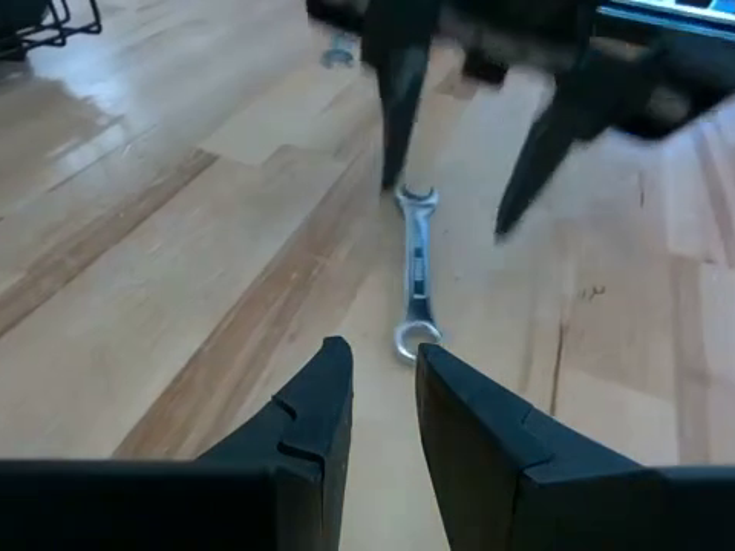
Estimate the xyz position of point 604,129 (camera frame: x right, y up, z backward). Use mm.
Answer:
(101, 62, -218)

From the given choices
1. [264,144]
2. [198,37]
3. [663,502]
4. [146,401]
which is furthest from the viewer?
[198,37]

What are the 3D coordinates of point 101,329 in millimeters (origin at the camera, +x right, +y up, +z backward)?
(-106, -22, -190)

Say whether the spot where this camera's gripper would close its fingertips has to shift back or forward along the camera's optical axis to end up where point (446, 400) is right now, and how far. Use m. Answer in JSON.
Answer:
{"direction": "back", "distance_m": 0.030}

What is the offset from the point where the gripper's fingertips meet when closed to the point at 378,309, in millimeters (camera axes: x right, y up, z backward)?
(1, 5, -107)

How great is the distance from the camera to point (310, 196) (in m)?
0.27

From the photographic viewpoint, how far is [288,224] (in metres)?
0.25

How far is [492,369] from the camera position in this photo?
0.20 meters

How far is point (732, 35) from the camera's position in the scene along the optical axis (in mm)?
493

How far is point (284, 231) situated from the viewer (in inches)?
9.66

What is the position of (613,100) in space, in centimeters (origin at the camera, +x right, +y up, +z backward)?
(9.7, 6.9, -20.1)

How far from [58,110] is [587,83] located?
30.0cm

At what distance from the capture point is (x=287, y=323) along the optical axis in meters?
0.20

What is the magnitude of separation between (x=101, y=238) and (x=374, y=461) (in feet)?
0.53

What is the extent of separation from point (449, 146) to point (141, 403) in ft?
0.79

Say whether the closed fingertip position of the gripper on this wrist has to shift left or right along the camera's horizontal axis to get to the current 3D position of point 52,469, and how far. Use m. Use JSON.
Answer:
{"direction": "left", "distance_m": 0.026}

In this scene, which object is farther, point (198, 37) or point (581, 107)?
point (198, 37)

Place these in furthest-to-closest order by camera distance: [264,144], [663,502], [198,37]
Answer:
[198,37], [264,144], [663,502]

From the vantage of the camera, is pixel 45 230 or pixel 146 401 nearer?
pixel 146 401

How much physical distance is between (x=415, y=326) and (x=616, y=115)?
121mm

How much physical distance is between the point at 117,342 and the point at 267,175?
13.0 cm

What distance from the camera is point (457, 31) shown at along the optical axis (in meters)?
0.22

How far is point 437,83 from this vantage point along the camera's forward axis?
1.291 ft

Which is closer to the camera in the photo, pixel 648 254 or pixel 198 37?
pixel 648 254

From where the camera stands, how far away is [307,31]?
441 mm

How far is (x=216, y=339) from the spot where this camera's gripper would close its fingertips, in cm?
10.6
